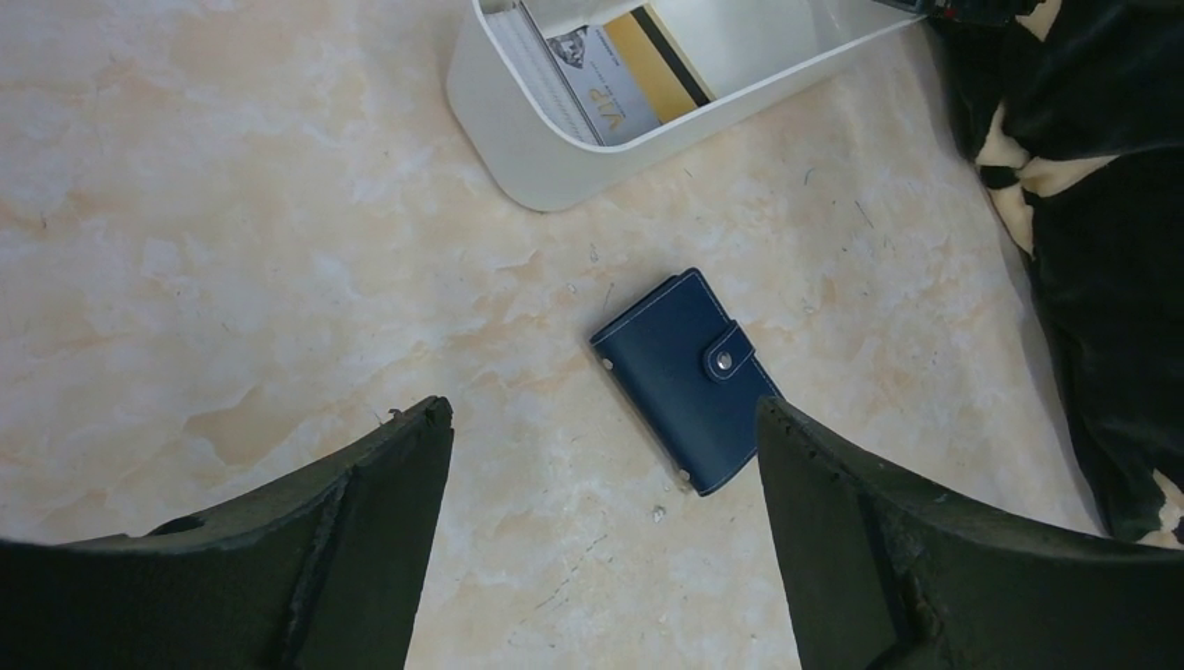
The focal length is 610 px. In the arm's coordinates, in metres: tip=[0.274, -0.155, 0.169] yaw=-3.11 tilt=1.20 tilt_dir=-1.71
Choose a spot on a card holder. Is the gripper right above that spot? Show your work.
Card holder: pixel (684, 380)
Going straight down, the gripper lands at: (472, 461)
Gap right in the image ≈ 0.106 m
Gap up in the image ≈ 0.045 m
Image right, in the arm's axes = (cos(yaw), sin(yaw)) = (cos(-3.11), sin(-3.11)) = (-1.000, -0.032)
Image up, in the arm's axes = (-sin(yaw), cos(yaw)) = (0.032, -1.000)
Move = gap right * image right + gap up * image up = 0.106 * (-1.000, -0.032) + 0.045 * (0.032, -1.000) = (-0.105, -0.048) m
Target = tip + move = (0.274, -0.155) + (-0.105, -0.048) = (0.169, -0.203) m
Length of the move = sqrt((-0.105)^2 + (-0.048)^2) = 0.115 m
Lined up (within 0.02 m)? 0.115 >= 0.02, so no
